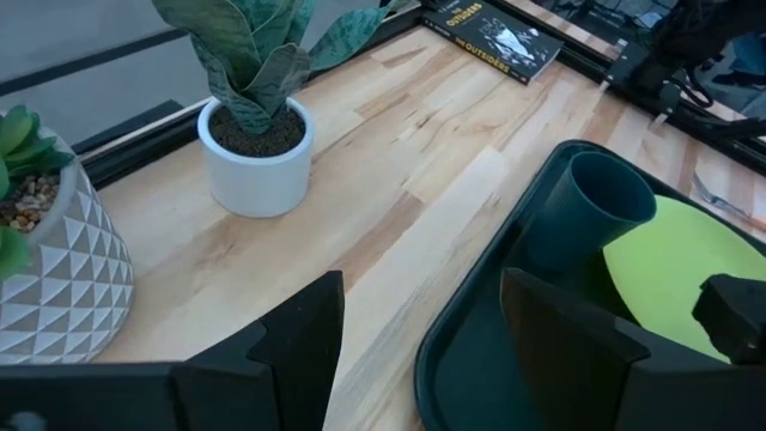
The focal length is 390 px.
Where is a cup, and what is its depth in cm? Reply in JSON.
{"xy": [589, 205], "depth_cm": 31.6}
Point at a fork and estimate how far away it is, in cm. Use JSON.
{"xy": [713, 199], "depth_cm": 55.3}
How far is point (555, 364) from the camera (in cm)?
7.8
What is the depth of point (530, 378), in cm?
8.9
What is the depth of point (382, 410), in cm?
28.7
